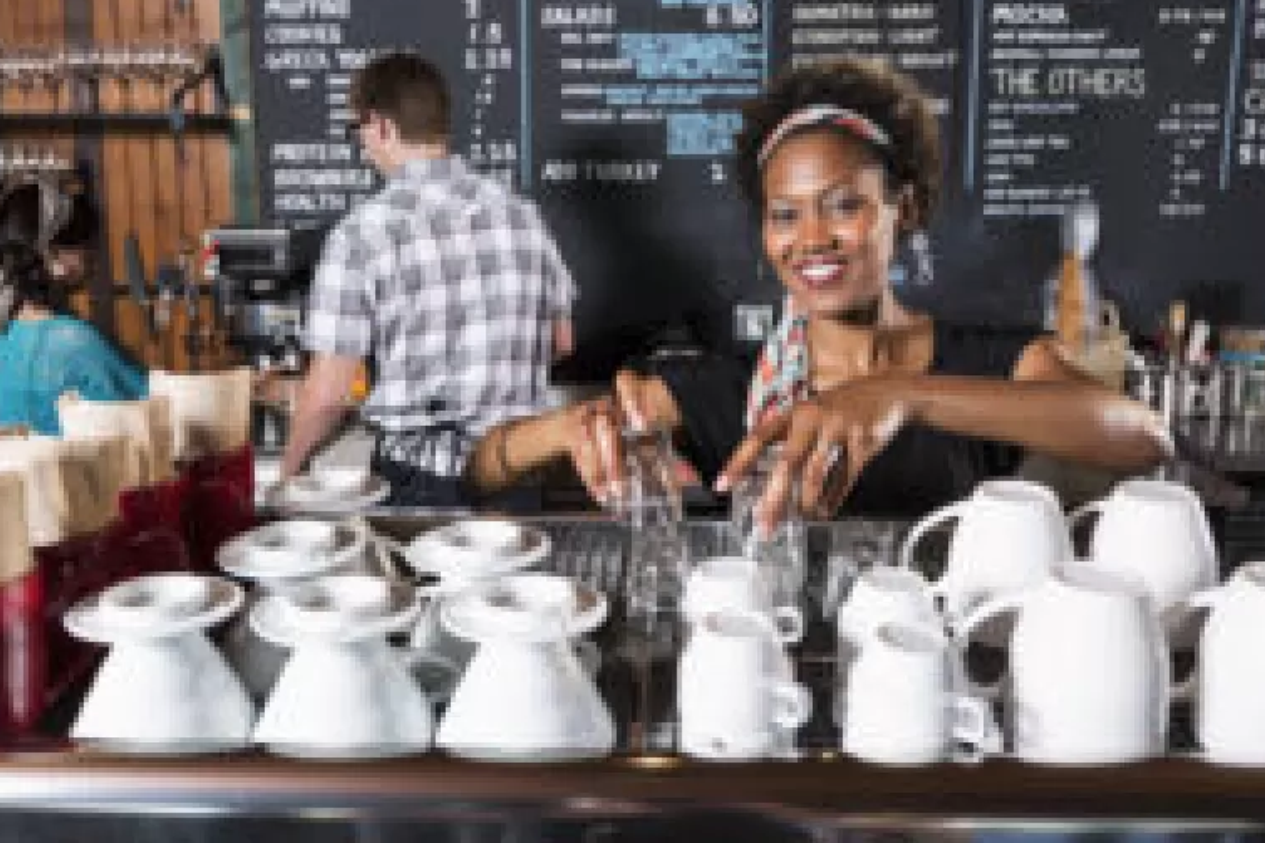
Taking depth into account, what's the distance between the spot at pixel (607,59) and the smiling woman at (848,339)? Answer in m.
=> 0.75 m.
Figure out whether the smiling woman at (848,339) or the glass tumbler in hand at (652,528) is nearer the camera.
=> The glass tumbler in hand.
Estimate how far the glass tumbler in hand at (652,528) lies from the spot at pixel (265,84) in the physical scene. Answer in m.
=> 1.60 m.
